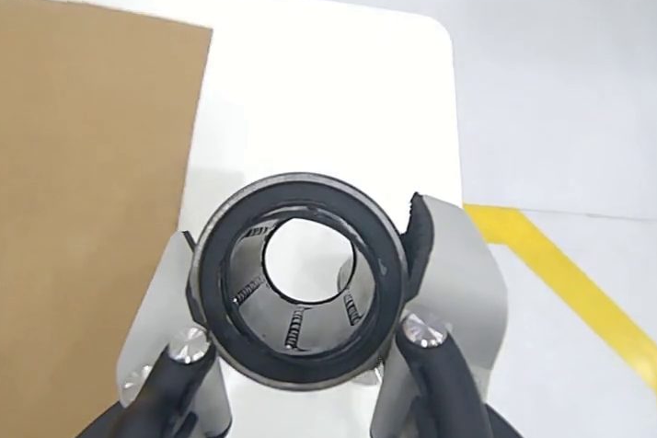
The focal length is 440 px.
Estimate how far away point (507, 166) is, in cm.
111.5
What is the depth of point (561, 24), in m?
1.308
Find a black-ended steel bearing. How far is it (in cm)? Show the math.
Location: (281, 341)
Endpoints: (190, 282), (406, 282)
Span in the image = 406 - 190 = 216 px
Physical span ≈ 4.8 cm
Depth = focal length × physical span / span in the image = 440 × 4.8 / 216 = 9.8 cm
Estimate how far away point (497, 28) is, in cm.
125.9
